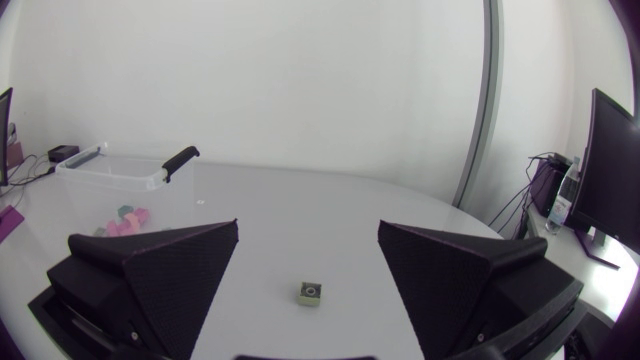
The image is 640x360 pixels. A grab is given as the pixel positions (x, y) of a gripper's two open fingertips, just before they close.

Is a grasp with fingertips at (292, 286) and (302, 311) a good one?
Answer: No

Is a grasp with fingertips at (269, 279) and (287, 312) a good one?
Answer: No

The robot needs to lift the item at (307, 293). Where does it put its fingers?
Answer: [[293, 294], [326, 298]]

